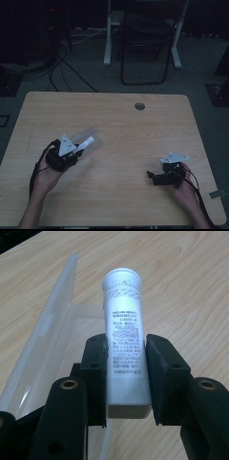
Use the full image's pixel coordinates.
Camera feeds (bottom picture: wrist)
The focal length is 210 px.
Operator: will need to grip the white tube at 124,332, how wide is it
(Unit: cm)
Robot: 1.8 cm
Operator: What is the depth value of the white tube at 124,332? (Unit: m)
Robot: 0.106 m
